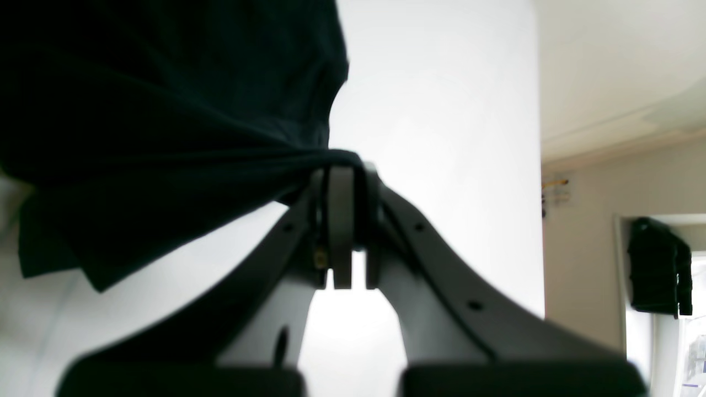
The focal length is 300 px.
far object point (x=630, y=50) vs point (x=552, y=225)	point (x=552, y=225)
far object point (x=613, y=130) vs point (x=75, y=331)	point (x=613, y=130)
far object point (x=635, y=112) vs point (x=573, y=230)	point (x=573, y=230)
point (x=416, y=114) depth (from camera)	36 cm
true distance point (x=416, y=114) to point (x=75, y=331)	36 cm
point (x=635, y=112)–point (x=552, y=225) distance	77 cm
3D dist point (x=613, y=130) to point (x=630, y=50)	56 cm
